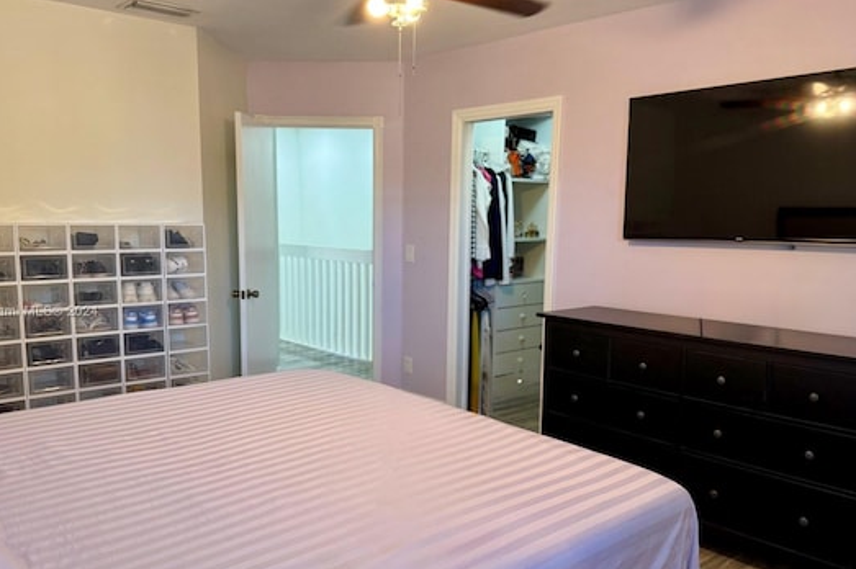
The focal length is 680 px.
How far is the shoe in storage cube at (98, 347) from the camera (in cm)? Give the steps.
Edge pixels: (77, 350), (119, 346)
True size ~ 21.6 cm
Apparent size = sqrt((119 - 77)**2 + (350 - 346)**2) = 42 px
Distance = focal length * true size / apparent size = 680 * 21.6 / 42 = 349.7 cm
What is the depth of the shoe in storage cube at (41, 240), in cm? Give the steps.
Edge pixels: (17, 238), (66, 238)
True size ~ 23.9 cm
Apparent size = 66 - 17 = 49 px
Distance = focal length * true size / apparent size = 680 * 23.9 / 49 = 331.7 cm
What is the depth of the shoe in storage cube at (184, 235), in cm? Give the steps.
Edge pixels: (164, 237), (204, 237)
True size ~ 21.9 cm
Apparent size = 204 - 164 = 40 px
Distance = focal length * true size / apparent size = 680 * 21.9 / 40 = 372.3 cm
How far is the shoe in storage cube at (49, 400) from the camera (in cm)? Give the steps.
Edge pixels: (29, 403), (75, 397)
True size ~ 23.5 cm
Apparent size = sqrt((75 - 29)**2 + (403 - 397)**2) = 46 px
Distance = focal length * true size / apparent size = 680 * 23.5 / 46 = 347.4 cm
